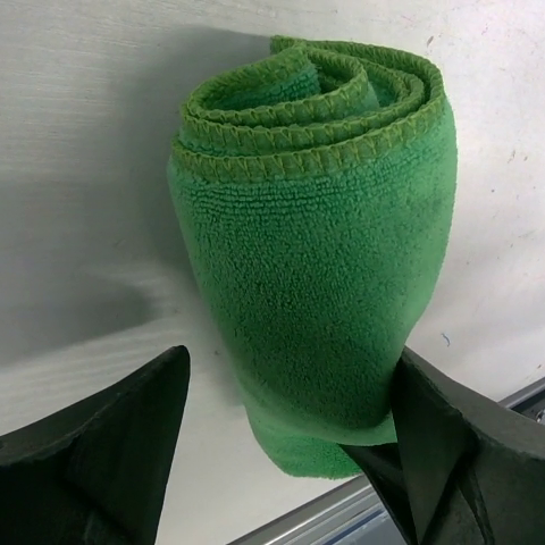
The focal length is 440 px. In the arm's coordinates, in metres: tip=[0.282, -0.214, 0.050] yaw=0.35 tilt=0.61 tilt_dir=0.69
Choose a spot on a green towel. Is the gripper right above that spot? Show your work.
Green towel: pixel (312, 164)
Spot straight below the gripper: (236, 285)
Error right in the image: about -0.009 m (as if seen from straight overhead; perspective puts the point's pixel right of the landing spot)
Error up in the image: about 0.077 m
Image right, in the arm's axes = (cos(yaw), sin(yaw)) = (cos(0.35), sin(0.35)) = (0.939, 0.343)
Image up, in the arm's axes = (-sin(yaw), cos(yaw)) = (-0.343, 0.939)
Move = error right * image right + error up * image up = -0.009 * (0.939, 0.343) + 0.077 * (-0.343, 0.939) = (-0.035, 0.069) m
New position = tip + move = (0.282, -0.214) + (-0.035, 0.069) = (0.247, -0.145) m
Length of the move = sqrt((-0.035)^2 + 0.069^2) = 0.077 m
Lined up (within 0.02 m)? 0.077 >= 0.02, so no
